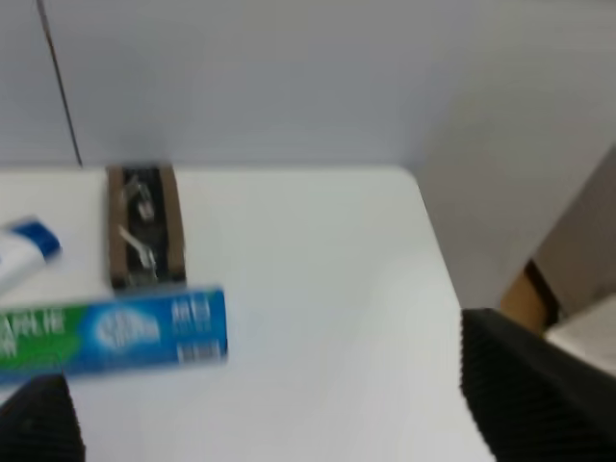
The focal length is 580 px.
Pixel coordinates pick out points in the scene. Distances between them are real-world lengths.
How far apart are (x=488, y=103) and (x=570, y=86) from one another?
86 mm

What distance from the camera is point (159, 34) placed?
505mm

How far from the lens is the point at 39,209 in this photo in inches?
21.85

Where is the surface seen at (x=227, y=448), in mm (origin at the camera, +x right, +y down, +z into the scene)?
(-59, 154, 421)

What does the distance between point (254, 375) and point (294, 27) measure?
300 millimetres

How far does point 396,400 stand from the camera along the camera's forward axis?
470mm

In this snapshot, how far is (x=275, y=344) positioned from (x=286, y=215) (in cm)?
15.8

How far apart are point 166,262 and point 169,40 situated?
19.2cm

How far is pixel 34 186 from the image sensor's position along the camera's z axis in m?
0.58

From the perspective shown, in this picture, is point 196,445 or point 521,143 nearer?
point 196,445

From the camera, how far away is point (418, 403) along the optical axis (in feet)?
1.55

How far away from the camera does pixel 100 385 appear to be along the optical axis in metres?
0.44

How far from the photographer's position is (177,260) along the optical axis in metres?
0.52

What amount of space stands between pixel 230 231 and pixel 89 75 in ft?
0.62

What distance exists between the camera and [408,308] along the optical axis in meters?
0.54

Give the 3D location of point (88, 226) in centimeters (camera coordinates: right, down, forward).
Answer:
(-20.7, -0.5, 55.0)

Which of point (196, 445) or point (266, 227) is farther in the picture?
point (266, 227)

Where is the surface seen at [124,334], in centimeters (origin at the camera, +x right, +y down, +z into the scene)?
(-13.9, 7.7, 44.1)

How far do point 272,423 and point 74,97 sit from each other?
0.34 m

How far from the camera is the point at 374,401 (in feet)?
1.53
